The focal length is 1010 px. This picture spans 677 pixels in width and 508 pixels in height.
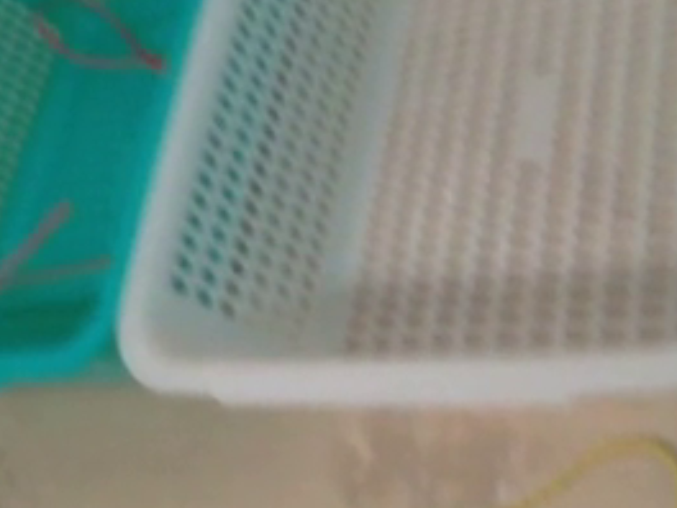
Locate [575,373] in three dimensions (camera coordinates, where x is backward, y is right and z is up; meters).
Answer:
(-0.306, 0.073, -0.037)

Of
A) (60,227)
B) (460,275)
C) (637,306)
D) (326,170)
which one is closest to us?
(637,306)

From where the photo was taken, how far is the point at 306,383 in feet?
1.179

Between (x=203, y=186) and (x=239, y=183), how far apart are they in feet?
0.070

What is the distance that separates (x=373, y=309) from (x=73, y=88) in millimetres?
333

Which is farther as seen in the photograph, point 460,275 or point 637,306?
point 460,275

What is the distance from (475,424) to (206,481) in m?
0.146

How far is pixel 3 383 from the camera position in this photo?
458 mm

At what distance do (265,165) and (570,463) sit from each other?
0.653 ft

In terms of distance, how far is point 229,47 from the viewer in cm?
48.6

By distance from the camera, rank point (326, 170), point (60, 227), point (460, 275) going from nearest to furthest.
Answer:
point (460, 275) → point (326, 170) → point (60, 227)

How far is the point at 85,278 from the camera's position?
0.612 meters

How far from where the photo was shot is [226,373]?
14.85 inches

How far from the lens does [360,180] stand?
0.522m

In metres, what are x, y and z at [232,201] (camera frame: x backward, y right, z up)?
(-0.467, -0.049, 0.024)

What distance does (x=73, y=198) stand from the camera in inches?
25.75

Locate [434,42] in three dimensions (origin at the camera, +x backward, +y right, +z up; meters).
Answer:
(-0.544, 0.051, 0.112)

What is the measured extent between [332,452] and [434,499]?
0.196ft

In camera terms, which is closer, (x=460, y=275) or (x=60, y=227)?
(x=460, y=275)

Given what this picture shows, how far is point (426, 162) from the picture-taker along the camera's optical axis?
50.8 centimetres

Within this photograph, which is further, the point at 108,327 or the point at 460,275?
the point at 460,275

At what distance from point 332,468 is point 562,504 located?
113mm

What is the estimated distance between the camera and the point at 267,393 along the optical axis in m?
0.369
